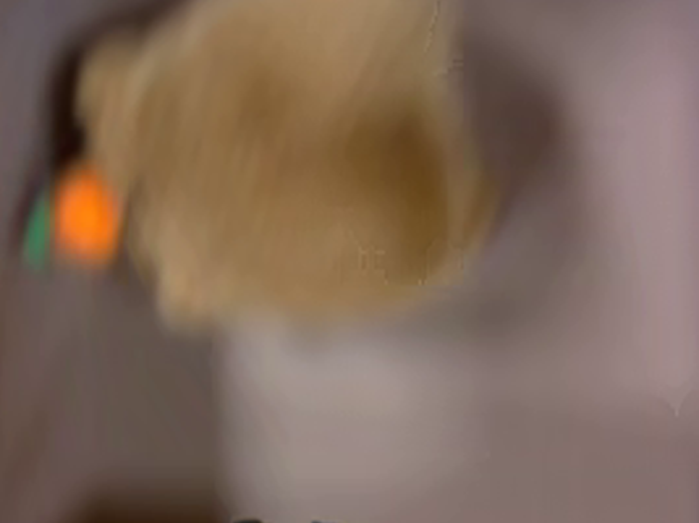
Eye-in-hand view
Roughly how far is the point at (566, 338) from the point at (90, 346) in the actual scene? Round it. 15 cm
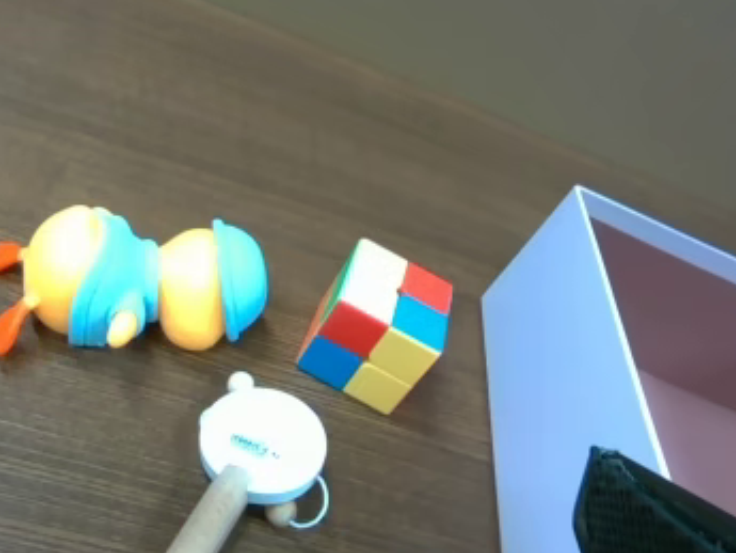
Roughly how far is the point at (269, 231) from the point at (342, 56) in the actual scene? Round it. 28 cm
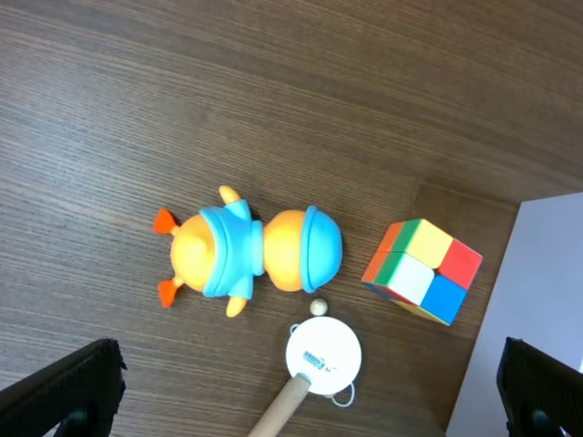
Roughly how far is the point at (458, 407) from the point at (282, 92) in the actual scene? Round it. 26 cm
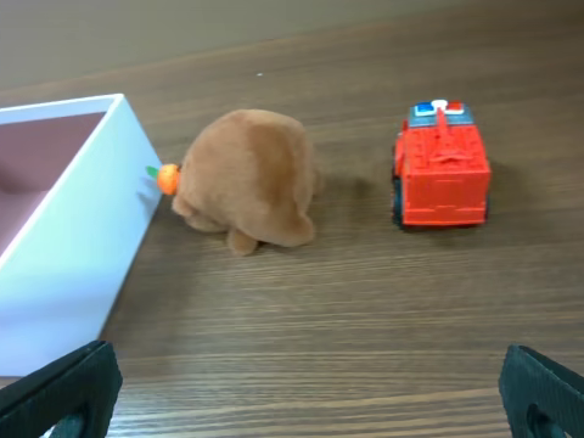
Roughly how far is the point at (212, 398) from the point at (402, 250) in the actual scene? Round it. 15 cm
